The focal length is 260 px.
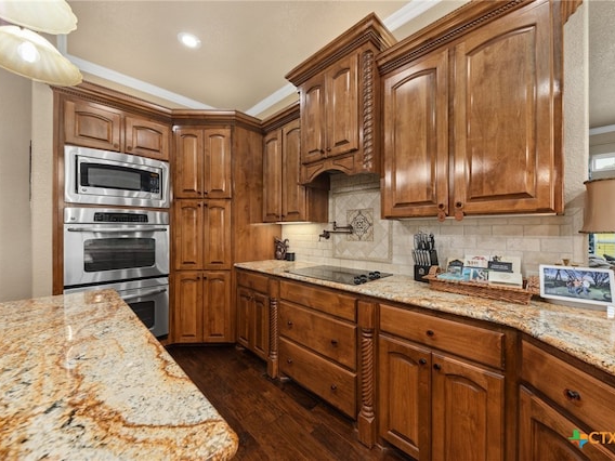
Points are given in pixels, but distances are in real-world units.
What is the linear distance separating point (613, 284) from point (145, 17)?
355cm

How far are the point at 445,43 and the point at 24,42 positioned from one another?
6.74ft

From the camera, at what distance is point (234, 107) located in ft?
12.3

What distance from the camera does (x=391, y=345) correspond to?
1.47 m

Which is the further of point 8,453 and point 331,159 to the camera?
point 331,159

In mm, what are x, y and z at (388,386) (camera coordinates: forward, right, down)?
(1487, 462, 893)

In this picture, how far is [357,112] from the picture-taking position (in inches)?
73.2

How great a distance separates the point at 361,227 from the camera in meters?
2.39

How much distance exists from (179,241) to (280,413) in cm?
196

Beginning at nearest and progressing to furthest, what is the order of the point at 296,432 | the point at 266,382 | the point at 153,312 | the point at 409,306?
the point at 409,306, the point at 296,432, the point at 266,382, the point at 153,312

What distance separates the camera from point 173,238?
287cm

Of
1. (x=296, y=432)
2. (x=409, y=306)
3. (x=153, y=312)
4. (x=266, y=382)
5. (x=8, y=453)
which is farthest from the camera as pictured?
(x=153, y=312)

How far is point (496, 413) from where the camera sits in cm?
111

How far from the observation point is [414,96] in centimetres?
165

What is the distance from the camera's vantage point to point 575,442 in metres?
0.83

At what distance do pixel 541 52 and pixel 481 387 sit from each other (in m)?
1.59

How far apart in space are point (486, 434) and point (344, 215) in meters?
1.80

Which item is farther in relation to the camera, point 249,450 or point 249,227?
point 249,227

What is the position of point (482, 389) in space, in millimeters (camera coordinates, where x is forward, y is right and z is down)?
(1149, 780, 707)

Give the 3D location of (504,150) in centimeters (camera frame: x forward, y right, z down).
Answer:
(133, 102, -41)

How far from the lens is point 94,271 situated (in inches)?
97.1

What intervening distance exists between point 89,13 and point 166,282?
7.97 ft
